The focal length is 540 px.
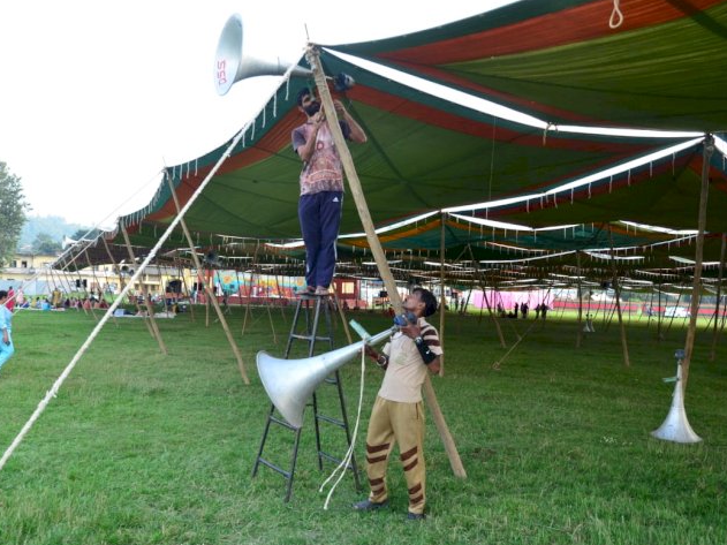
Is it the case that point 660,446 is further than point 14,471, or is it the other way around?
point 660,446

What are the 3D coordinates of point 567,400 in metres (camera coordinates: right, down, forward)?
(2.56, 1.61, 6.92)

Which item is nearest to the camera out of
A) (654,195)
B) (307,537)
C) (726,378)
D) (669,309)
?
(307,537)

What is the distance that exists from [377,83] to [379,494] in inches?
121

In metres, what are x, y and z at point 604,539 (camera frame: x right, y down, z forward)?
(1.29, 1.44, 2.96)

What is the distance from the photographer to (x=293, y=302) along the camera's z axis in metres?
37.5

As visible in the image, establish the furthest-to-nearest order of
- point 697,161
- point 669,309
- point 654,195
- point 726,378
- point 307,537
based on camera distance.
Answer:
point 669,309
point 726,378
point 654,195
point 697,161
point 307,537

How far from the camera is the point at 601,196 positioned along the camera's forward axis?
7538 millimetres

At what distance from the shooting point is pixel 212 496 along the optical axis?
3.39 meters

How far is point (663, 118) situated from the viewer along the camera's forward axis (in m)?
4.63

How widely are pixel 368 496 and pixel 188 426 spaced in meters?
2.23

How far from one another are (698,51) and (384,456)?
3.11 meters

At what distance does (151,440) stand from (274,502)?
1.73 metres

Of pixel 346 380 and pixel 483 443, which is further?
pixel 346 380

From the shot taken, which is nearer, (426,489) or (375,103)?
(426,489)

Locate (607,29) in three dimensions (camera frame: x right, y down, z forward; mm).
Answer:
(1402, -1399, 3190)

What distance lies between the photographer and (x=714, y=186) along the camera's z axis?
23.0ft

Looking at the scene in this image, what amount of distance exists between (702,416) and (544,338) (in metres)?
11.8

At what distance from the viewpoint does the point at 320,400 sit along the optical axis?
250 inches

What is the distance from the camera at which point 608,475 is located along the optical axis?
13.3 ft

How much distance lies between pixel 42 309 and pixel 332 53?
991 inches

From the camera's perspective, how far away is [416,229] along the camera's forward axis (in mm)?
11278

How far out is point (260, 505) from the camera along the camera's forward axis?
3.29m
